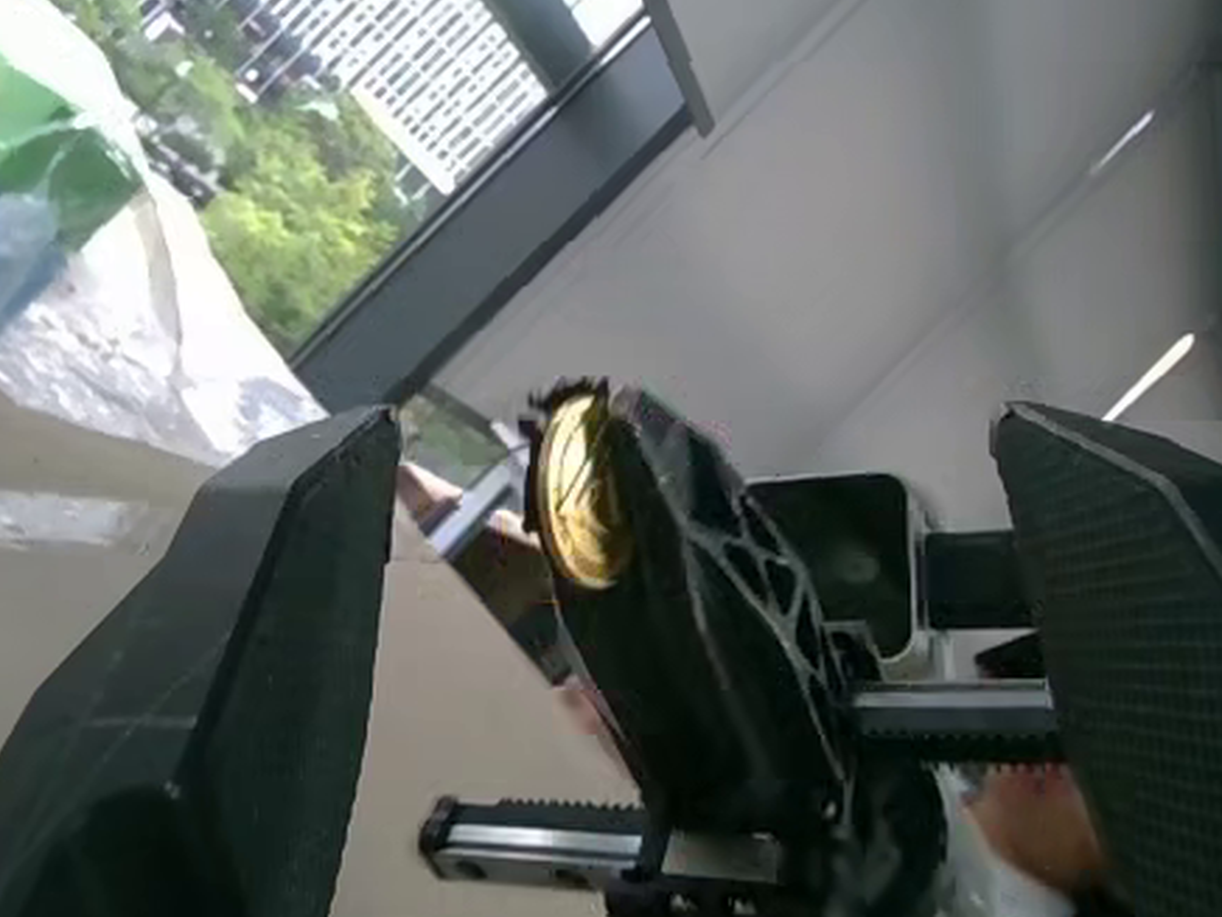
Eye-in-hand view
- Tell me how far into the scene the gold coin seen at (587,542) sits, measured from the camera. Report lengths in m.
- 0.129 meters.
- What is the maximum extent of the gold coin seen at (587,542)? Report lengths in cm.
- 2.3 centimeters.
